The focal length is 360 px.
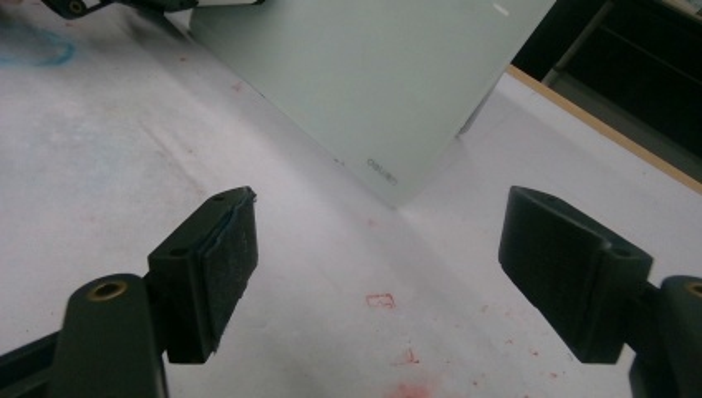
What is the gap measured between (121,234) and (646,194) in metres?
0.424

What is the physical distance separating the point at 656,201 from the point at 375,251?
312 millimetres

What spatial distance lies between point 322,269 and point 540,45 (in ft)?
5.936

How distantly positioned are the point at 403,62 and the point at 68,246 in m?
0.173

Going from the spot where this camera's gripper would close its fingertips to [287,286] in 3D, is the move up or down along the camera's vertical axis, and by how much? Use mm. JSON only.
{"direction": "down", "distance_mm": 31}

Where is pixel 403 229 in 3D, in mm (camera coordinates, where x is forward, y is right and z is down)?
(208, 31, 17)

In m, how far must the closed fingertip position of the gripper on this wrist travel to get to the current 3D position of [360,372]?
0.073

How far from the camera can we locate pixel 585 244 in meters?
0.076

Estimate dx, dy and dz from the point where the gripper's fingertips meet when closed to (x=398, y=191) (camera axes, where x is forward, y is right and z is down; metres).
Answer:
(0.097, 0.019, -0.013)

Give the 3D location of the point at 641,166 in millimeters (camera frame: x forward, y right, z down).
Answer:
(377, 309, -35)

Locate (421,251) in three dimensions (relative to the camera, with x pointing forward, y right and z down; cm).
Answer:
(20.2, 4.0, 2.9)

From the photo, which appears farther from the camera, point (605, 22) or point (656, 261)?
point (605, 22)

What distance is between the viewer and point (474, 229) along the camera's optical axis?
228 millimetres

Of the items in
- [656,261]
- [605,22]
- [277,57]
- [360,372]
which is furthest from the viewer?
[605,22]

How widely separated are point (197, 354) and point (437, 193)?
7.67 inches

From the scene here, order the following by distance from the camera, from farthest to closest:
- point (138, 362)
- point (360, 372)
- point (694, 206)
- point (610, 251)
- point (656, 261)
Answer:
point (694, 206) > point (656, 261) > point (360, 372) > point (610, 251) > point (138, 362)

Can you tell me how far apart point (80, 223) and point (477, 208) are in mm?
221

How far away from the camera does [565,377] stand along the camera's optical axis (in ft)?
0.586

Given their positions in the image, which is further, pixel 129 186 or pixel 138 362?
pixel 129 186

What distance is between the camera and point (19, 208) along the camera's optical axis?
147mm

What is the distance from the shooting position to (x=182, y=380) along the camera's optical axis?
4.99 inches

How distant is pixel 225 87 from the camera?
241mm

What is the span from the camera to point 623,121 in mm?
1656

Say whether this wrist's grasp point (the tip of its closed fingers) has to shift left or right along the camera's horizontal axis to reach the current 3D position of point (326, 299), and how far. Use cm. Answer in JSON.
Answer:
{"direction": "left", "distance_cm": 1.9}

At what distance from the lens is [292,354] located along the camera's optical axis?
14.4 centimetres

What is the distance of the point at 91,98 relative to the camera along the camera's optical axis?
198mm
